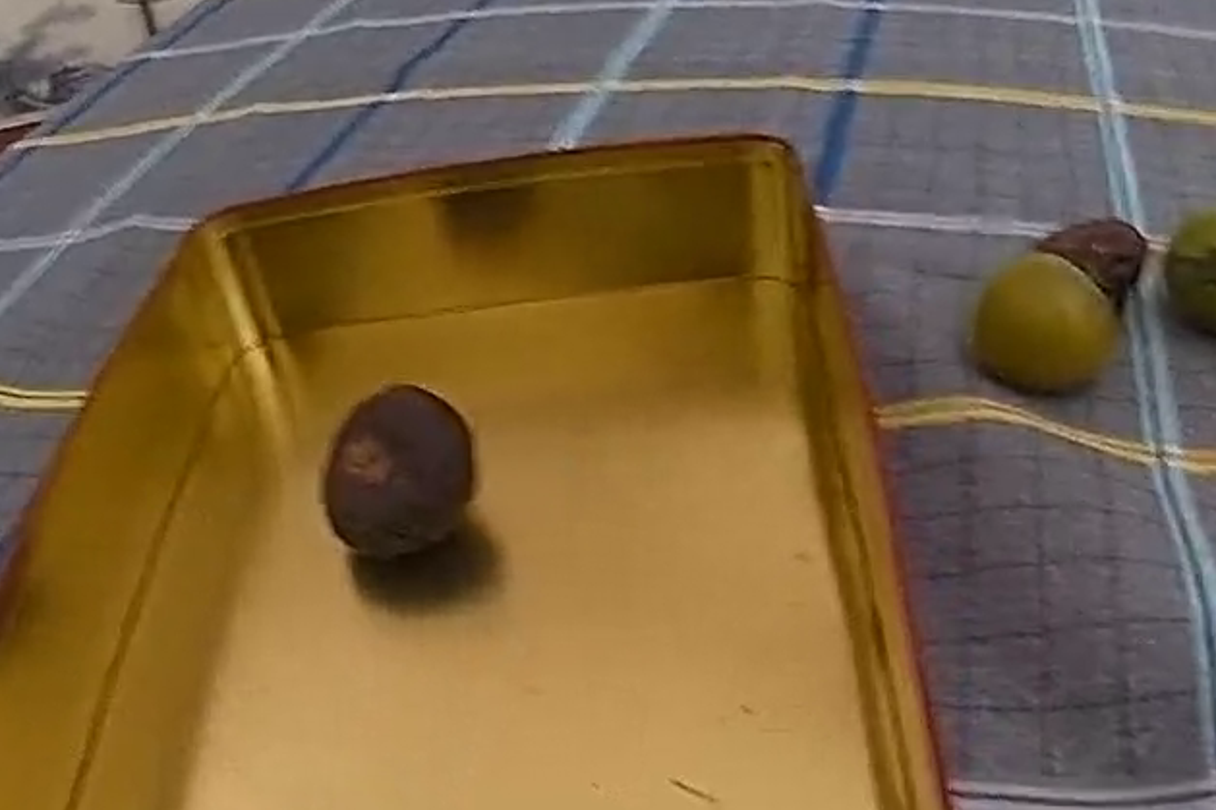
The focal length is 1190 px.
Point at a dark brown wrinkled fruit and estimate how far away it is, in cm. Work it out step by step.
Position in the image: (406, 457)
Opposite edges: (398, 385), (398, 559)
Apparent size = 559 - 385 = 174 px
Actual size ~ 4.1 cm
Depth = focal length * actual size / apparent size = 1190 * 4.1 / 174 = 28.0 cm
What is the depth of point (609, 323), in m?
0.331
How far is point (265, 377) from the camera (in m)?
0.327
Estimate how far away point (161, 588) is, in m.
0.271
